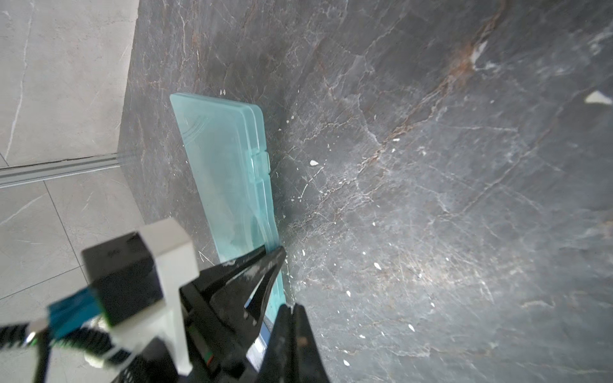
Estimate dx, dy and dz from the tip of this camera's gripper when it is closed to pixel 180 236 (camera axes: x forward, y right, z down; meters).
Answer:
(0.026, -0.065, -0.027)

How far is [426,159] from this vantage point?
5.86 inches

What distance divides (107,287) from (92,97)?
1.949ft

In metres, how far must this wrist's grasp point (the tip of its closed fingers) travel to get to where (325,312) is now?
0.19

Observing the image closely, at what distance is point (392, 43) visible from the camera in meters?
0.14

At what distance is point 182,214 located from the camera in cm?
45.6

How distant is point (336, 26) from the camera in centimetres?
16.2

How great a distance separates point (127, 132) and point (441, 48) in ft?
2.16

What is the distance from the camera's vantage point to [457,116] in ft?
0.43

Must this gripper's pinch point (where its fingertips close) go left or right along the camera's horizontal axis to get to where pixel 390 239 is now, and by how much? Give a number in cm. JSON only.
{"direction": "right", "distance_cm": 8.0}

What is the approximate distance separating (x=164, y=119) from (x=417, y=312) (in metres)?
0.46

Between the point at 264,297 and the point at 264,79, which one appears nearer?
the point at 264,297

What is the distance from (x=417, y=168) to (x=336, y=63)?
0.10 m

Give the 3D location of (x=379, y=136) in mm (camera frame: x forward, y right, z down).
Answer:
(164, 65, -40)

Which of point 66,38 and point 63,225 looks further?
point 63,225

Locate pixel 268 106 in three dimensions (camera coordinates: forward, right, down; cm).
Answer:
(22.5, -2.8, -8.3)

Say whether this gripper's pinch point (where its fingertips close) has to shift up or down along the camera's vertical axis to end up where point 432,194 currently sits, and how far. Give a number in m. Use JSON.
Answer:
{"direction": "up", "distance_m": 0.049}

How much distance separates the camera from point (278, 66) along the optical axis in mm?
204

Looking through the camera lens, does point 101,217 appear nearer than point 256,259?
No

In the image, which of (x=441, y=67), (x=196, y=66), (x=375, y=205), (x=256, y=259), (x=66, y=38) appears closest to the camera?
(x=441, y=67)

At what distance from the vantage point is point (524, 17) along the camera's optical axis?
106mm

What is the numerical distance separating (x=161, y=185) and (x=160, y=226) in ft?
1.42

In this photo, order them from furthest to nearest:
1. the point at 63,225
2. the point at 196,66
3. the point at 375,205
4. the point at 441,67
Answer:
the point at 63,225
the point at 196,66
the point at 375,205
the point at 441,67

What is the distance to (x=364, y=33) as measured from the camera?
0.15 meters

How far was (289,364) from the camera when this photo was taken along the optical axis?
66 millimetres

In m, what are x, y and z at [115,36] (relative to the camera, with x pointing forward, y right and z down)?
(0.389, -0.325, -0.263)

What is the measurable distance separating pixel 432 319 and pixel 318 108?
193mm
